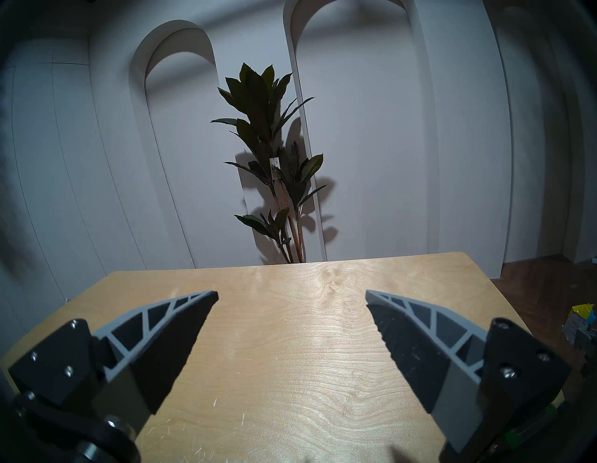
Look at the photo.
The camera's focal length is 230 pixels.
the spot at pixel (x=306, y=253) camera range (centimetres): 168
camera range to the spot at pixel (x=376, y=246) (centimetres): 175
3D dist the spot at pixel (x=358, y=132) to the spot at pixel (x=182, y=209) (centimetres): 160
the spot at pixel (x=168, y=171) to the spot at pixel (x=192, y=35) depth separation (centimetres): 44
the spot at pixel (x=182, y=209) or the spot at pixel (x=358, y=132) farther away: spot at pixel (x=182, y=209)
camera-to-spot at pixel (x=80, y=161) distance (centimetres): 150
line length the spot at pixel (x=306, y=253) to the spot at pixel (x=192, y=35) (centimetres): 187
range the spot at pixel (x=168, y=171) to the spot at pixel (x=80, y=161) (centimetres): 72
